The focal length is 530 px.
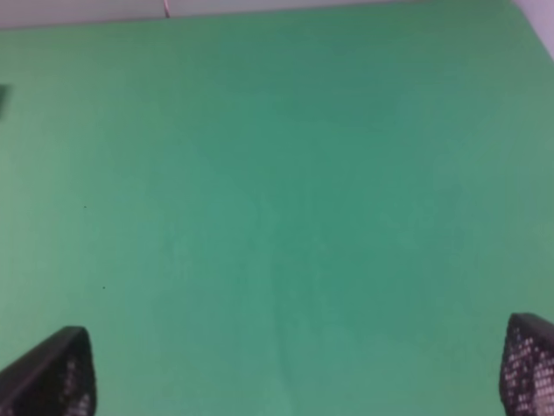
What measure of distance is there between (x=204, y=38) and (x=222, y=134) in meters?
0.165

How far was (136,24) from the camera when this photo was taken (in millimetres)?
638

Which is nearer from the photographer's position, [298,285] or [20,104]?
[298,285]

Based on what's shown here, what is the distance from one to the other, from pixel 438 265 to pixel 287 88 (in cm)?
25.0

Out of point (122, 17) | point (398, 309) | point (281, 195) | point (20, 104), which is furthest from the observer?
point (122, 17)

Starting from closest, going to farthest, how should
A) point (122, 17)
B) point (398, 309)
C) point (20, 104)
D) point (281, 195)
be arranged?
point (398, 309)
point (281, 195)
point (20, 104)
point (122, 17)

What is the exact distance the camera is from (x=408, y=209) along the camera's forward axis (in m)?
0.455

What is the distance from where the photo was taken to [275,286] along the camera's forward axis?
40.6 cm

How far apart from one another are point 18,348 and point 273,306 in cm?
18.0

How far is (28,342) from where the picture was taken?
1.244ft

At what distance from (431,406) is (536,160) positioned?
0.859 feet

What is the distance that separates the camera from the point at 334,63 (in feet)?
1.929

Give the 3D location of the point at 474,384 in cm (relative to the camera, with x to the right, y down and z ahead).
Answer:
(13.2, 11.7, 35.8)

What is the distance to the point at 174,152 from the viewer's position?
1.641 feet

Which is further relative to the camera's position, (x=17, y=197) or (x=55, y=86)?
(x=55, y=86)

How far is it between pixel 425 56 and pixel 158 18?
1.038ft

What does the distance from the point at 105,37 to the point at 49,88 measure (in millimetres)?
103

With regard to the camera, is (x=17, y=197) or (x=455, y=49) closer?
(x=17, y=197)

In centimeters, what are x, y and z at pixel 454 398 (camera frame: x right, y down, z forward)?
(11.6, 12.4, 35.2)

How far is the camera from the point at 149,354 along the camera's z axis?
0.373 meters

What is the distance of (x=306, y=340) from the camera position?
1.241ft

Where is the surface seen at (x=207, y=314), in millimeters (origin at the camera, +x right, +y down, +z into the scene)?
(-51, 78, 392)

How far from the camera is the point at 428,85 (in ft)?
1.844
